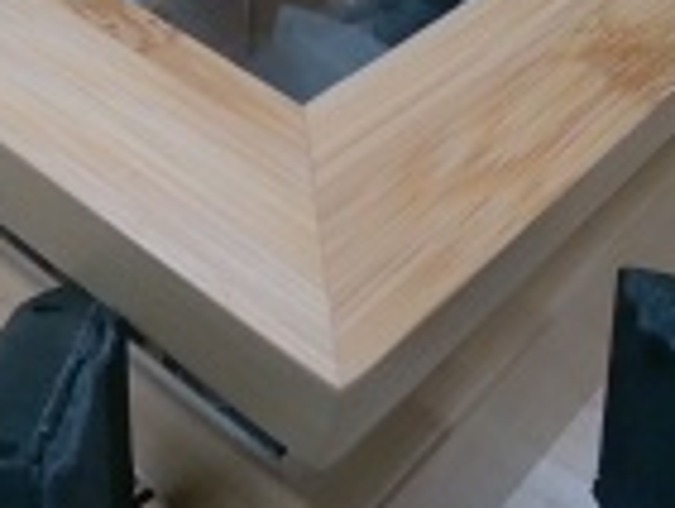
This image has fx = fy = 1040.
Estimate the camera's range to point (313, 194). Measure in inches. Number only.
3.4
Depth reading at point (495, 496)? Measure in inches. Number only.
7.0
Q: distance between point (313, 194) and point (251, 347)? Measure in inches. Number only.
0.6
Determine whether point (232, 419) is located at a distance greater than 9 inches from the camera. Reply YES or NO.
NO
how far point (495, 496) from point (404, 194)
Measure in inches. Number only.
4.1
